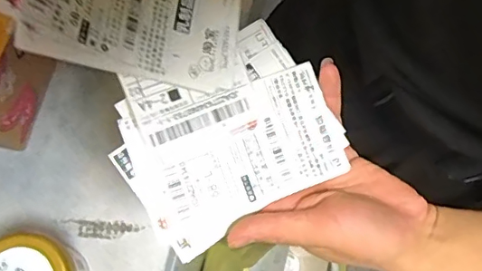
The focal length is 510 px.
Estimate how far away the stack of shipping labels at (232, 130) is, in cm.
31.8
